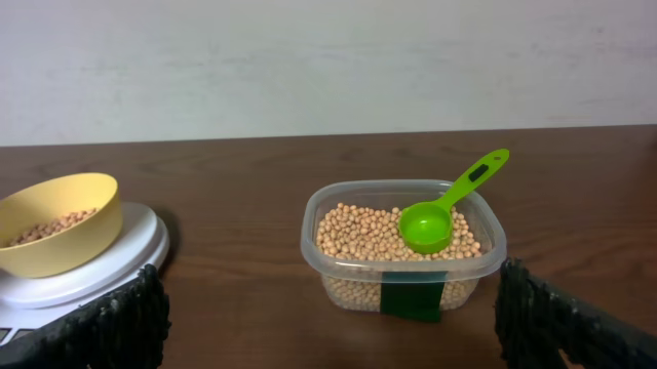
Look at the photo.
Is the scoop located at <425, 221> positioned to the left or right of the gripper in this frame?
Right, that's it.

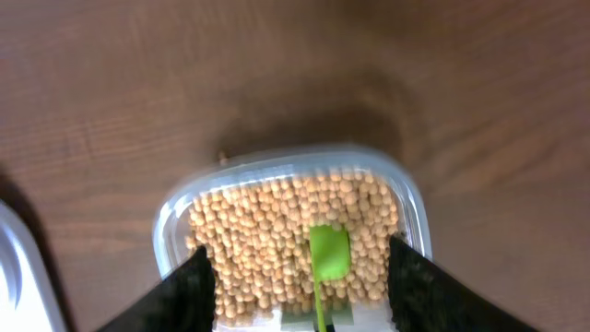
Is the white scale located at <29, 308> positioned to the left or right of the gripper in this frame?
Left, that's it.

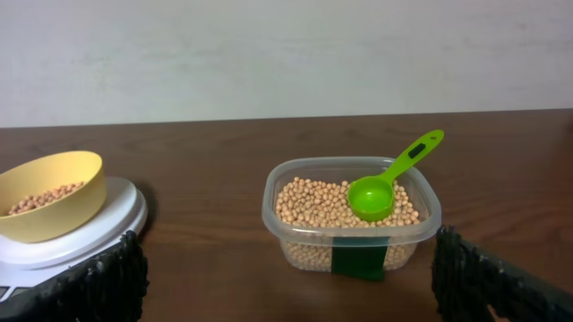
Is the scoop located at <371, 192> positioned to the left or right of the gripper in this frame?
Right, that's it.

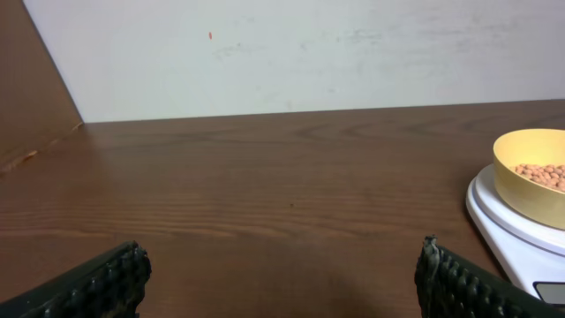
Is the scale located at <526, 243> positioned to the left or right of the gripper in this frame?
Right, that's it.

